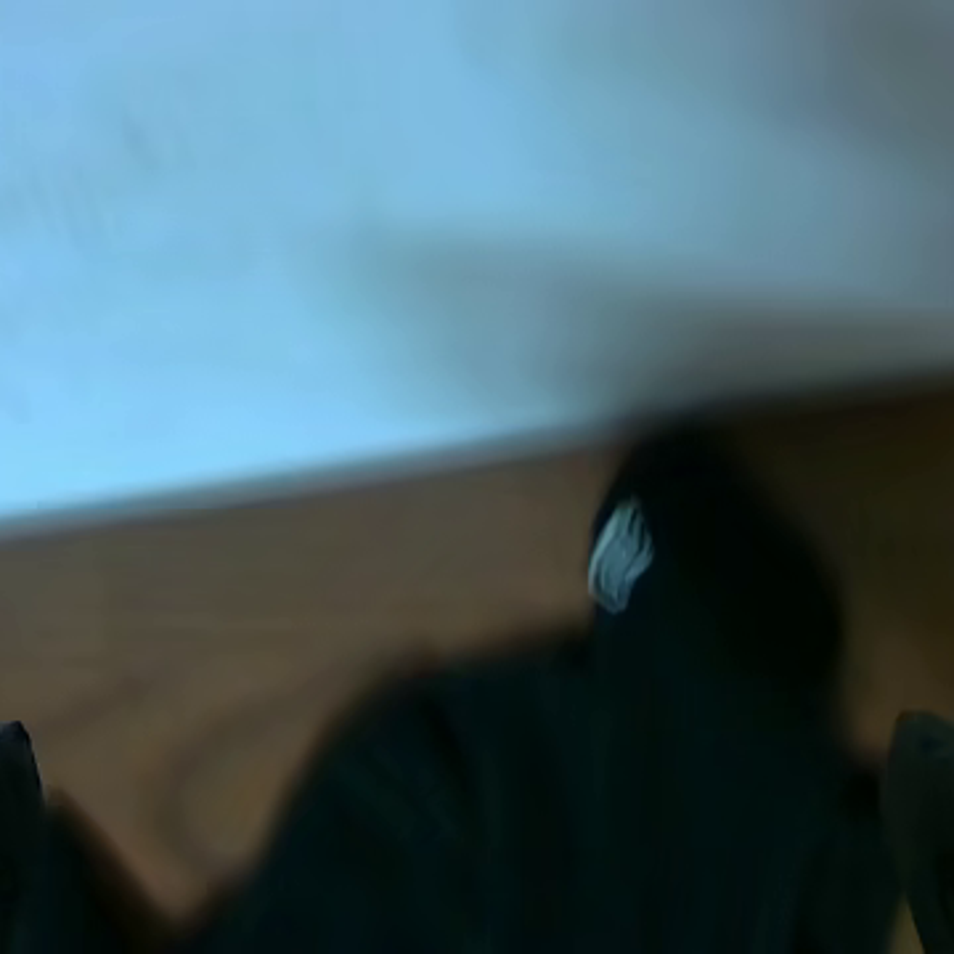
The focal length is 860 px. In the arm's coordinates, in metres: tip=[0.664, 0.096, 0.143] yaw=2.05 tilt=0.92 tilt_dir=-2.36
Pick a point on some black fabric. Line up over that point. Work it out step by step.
Black fabric: pixel (594, 796)
Going straight down, the gripper lands at: (659, 836)
Error right in the image ≈ -0.016 m
Error up in the image ≈ 0.011 m
Image right, in the arm's axes = (cos(yaw), sin(yaw)) = (cos(2.05), sin(2.05)) = (-0.461, 0.887)
Image up, in the arm's axes = (-sin(yaw), cos(yaw)) = (-0.887, -0.461)
Move = error right × image right + error up × image up = -0.016 × (-0.461, 0.887) + 0.011 × (-0.887, -0.461) = (-0.002, -0.019) m
New position = tip + move = (0.664, 0.096) + (-0.002, -0.019) = (0.662, 0.077) m
Distance to move = √((-0.002)² + (-0.019)²) = 0.019 m
Lined up to begin with (within 0.02 m)? 0.019 < 0.02, so yes
